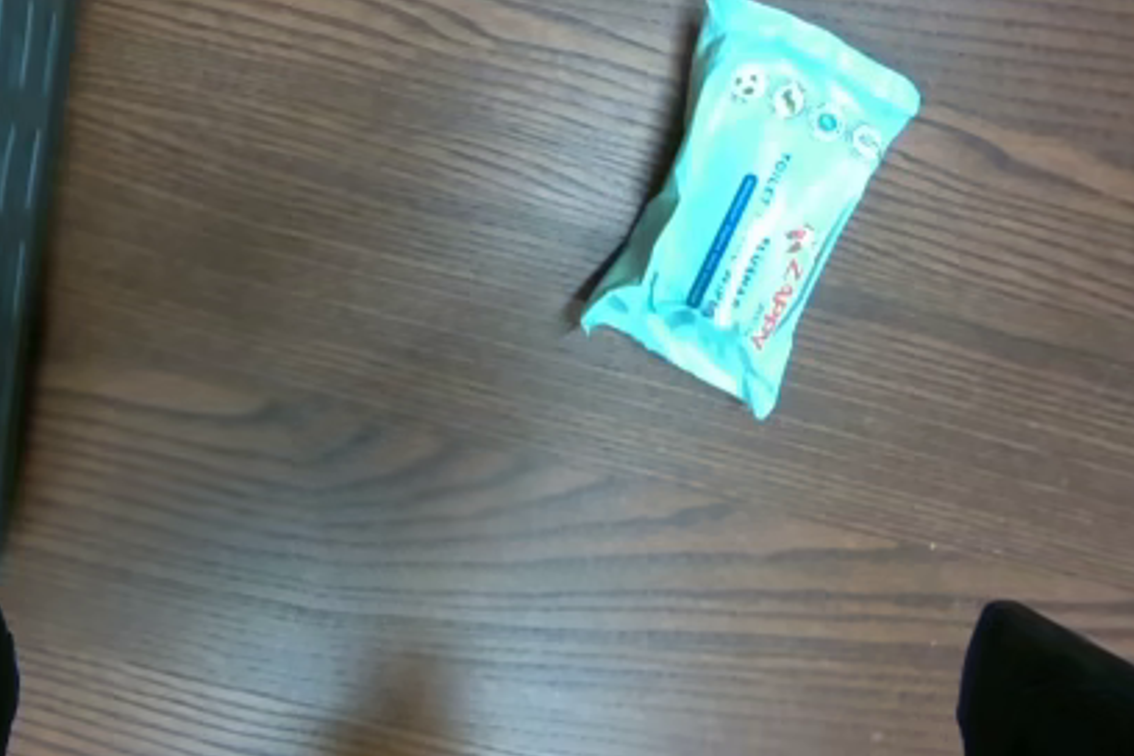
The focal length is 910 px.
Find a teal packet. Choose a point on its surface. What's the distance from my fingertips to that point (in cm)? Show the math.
Where the fingertips would meet: pixel (465, 652), depth ≈ 9.5 cm
Teal packet: pixel (799, 109), depth ≈ 30.2 cm
Forward = object depth − fingertip depth = 30.2 − 9.5 = 20.7 cm
Right of the fingertips ≈ 11.0 cm
Down from the fingertips ≈ -10.9 cm
Distance = √(forward² + right² + down²) = √(20.7² + 11.0² + (-10.9)²) = 25.9 cm
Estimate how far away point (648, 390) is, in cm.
34.7
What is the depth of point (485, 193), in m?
0.335
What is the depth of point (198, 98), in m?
0.329
